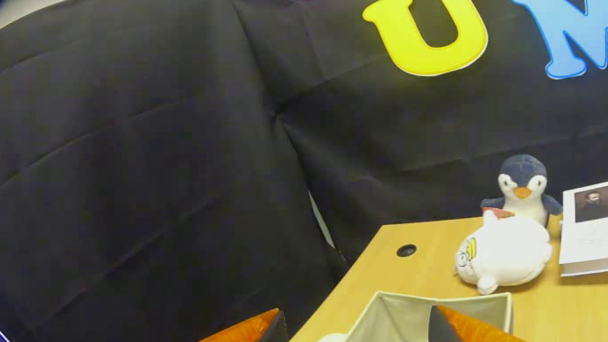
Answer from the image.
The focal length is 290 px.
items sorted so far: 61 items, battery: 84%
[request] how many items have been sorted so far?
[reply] 61 items have been sorted so far.
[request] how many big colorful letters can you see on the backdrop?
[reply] two
[request] depth from camera for the spot at pixel (302, 126)
Roughly is fine.
[reply] 1034 millimeters
[request] Report the depth value at the white plush toy near (503, 253). Roughly is fine.
[reply] 377 millimeters
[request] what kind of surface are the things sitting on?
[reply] a light wooden table
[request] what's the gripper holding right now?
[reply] nothing
